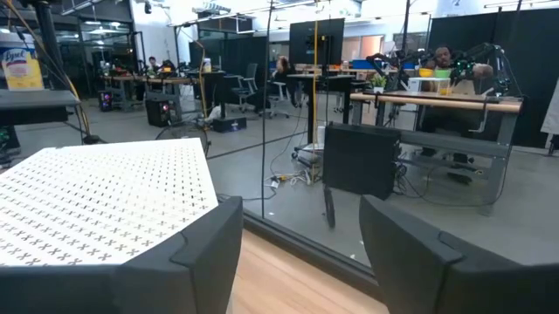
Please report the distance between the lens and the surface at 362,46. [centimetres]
~451.1 centimetres
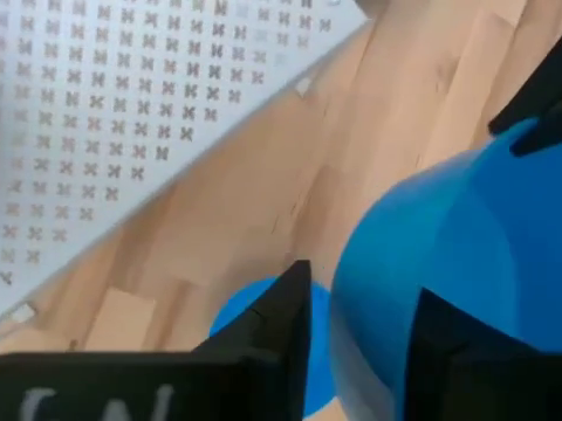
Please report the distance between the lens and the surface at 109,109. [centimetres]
~19.6 centimetres
